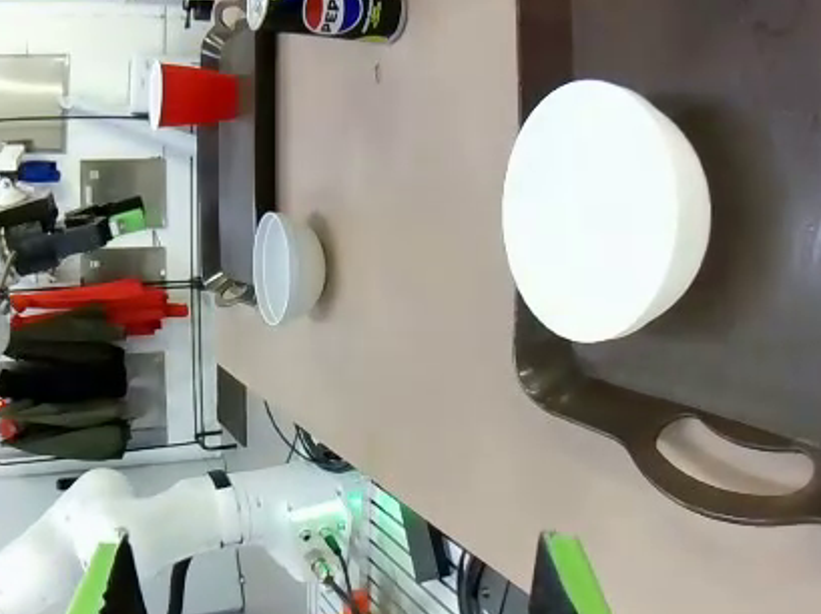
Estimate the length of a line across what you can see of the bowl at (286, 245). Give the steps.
True size ≈ 9.9 cm
Opposite edges: (289, 217), (289, 322)
Apparent size = 322 - 217 = 105 px
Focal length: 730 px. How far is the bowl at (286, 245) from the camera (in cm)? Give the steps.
Depth = focal length × true size / apparent size = 730 × 9.9 / 105 = 68.8 cm
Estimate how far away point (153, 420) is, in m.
4.434
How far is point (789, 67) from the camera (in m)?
0.235
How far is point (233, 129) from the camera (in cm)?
96.9
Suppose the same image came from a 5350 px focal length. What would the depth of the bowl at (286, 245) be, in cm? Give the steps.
Depth = focal length × true size / apparent size = 5350 × 9.9 / 105 = 504.4 cm
